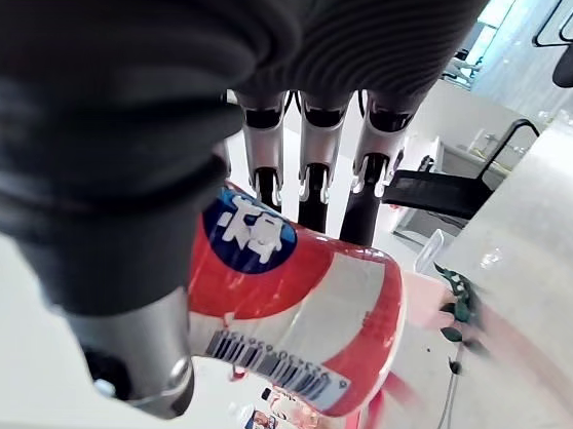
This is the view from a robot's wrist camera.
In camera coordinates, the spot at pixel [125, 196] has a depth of 5.1 cm.
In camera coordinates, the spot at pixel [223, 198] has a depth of 9.6 cm.
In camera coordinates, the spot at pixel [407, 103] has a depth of 11.0 cm.
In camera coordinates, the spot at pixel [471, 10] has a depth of 6.9 cm.
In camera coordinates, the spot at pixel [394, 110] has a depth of 11.7 cm.
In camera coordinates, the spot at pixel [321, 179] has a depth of 16.0 cm.
